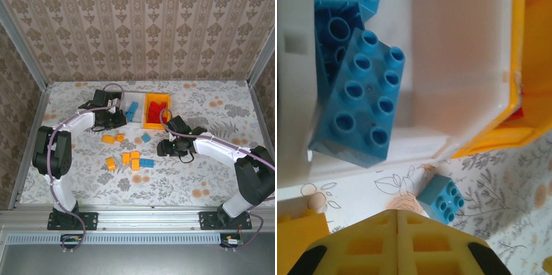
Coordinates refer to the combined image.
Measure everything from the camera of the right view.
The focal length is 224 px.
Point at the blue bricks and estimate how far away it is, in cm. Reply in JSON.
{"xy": [358, 109], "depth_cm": 9.8}
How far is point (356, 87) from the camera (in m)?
0.099
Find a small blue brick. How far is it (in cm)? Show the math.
Position in the image: (441, 198)
Endpoints: (426, 186), (457, 211)
Size in pixels = sqrt((457 - 426)**2 + (211 - 186)**2) = 40 px
True size ~ 3.7 cm
Depth = focal length * true size / size in pixels = 224 * 3.7 / 40 = 20.7 cm
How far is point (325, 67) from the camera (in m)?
0.114
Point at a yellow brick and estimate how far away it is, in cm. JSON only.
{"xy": [296, 237], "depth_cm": 12.7}
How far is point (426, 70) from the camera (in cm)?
17.5
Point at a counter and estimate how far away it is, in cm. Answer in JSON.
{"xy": [528, 189], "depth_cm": 31.6}
